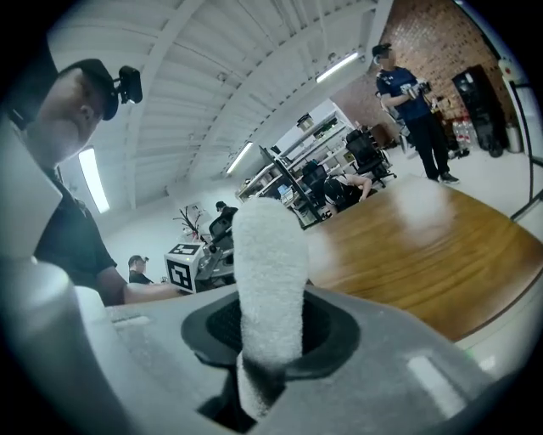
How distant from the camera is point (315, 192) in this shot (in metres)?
2.527

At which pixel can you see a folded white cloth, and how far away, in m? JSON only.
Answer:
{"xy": [270, 281], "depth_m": 0.068}

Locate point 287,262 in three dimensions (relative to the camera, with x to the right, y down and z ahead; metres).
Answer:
(0.008, 0.025, 0.070)

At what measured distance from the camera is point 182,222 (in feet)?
8.726

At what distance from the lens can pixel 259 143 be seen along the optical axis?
3778mm

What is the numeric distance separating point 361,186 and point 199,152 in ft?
10.306

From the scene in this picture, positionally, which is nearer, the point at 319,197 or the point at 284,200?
the point at 319,197

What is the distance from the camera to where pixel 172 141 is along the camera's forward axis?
1778 millimetres

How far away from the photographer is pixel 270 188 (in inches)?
140.50

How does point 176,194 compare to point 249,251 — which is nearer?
point 249,251

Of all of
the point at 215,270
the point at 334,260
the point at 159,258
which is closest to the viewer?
the point at 215,270

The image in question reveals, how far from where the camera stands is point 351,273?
0.280m

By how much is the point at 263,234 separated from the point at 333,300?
0.061 metres

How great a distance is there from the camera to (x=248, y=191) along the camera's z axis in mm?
4405

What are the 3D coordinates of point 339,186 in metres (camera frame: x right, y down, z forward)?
(0.703, -0.336, 1.249)

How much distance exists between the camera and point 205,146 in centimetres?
240.6

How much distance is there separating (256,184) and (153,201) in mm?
3082

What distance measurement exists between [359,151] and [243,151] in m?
2.724
